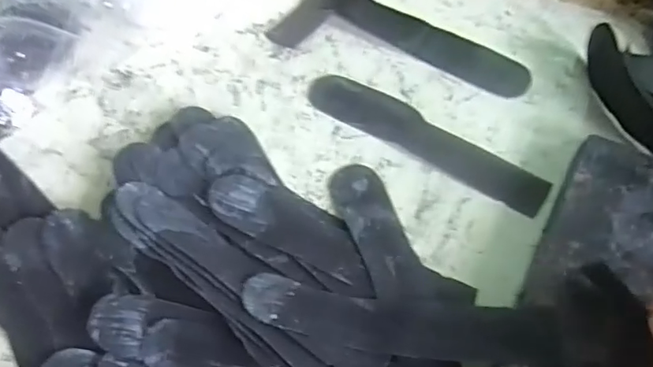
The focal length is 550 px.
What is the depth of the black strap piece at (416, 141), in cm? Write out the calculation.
Edge pixels: (313, 81), (545, 199)
Real size ≈ 19.0 cm
Apparent size = √((545 − 313)² + (199 − 81)²) = 260 px
Depth = focal length × real size ÷ apparent size = 550 × 19.0 ÷ 260 = 40.2 cm
